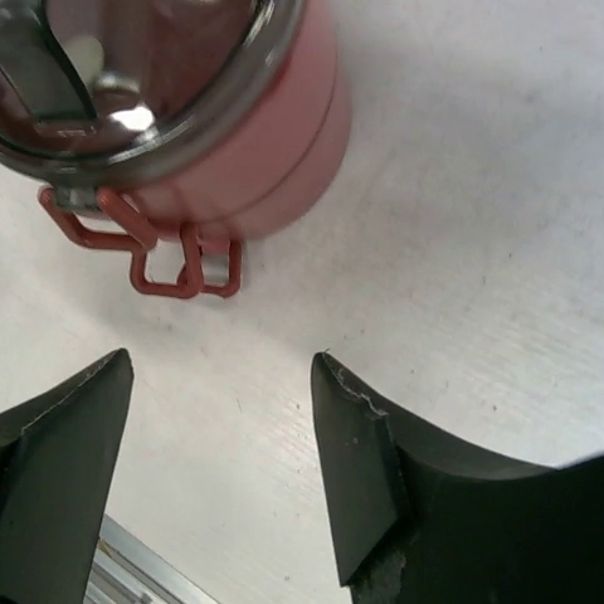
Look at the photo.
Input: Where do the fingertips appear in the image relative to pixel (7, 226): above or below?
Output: Below.
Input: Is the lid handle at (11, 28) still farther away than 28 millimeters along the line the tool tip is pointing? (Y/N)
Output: Y.
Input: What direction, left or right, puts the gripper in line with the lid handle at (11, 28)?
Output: left
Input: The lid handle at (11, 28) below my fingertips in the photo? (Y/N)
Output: N.
